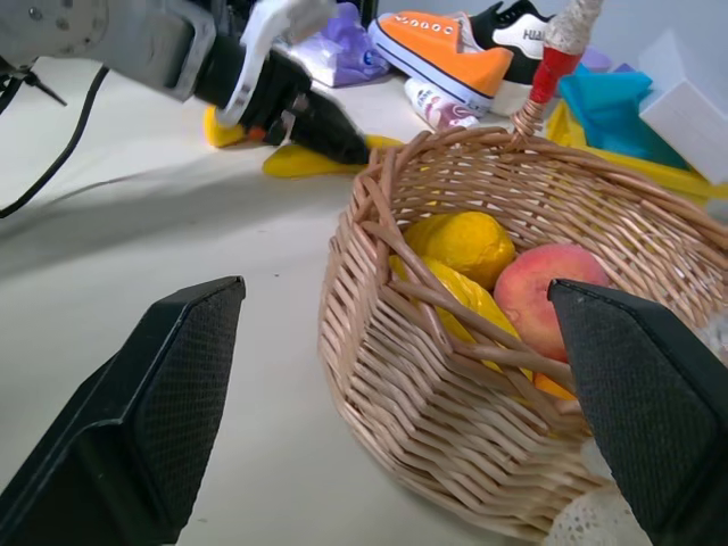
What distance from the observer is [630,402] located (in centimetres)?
7.3

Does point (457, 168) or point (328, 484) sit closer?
point (328, 484)

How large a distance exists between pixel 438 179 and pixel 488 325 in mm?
147

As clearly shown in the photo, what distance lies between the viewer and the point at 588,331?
8.6 cm

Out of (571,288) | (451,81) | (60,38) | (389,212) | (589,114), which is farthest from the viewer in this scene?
(451,81)

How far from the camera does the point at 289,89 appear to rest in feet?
1.121

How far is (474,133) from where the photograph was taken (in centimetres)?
26.4

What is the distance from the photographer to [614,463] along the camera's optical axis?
0.254 ft

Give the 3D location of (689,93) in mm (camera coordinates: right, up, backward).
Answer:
(227, 122, -302)

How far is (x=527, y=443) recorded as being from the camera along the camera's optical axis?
152 millimetres

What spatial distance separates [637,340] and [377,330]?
0.357 feet

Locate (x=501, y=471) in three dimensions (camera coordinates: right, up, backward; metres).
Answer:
(0.053, -0.073, -0.164)

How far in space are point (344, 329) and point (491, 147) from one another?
15.4 cm

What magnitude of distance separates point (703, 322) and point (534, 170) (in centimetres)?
12.3

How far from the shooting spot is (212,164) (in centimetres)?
39.4

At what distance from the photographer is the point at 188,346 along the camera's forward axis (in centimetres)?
7.1

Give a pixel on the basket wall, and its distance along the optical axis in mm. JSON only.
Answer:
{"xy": [421, 399], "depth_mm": 167}

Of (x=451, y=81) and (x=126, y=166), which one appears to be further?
(x=451, y=81)
